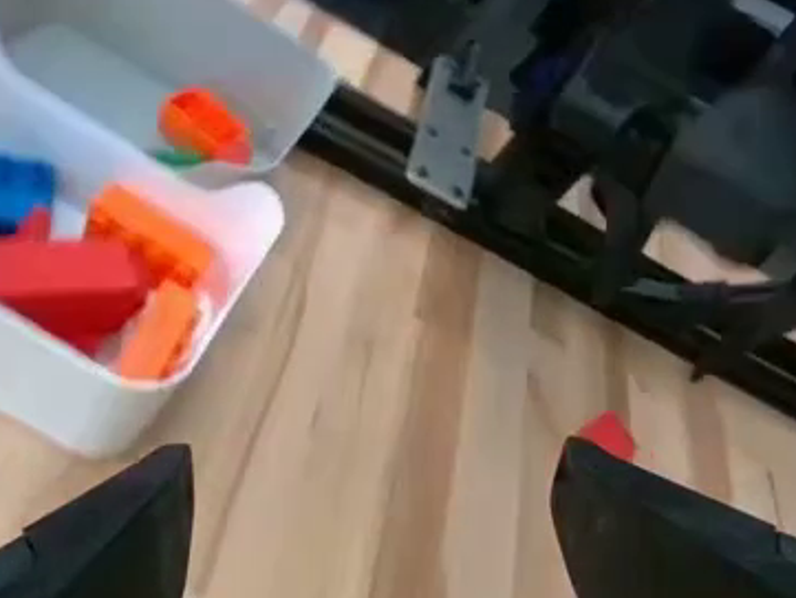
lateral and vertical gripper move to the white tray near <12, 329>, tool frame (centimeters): left: 11; down: 2
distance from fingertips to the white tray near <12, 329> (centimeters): 19
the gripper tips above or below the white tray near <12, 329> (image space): below
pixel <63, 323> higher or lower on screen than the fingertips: higher
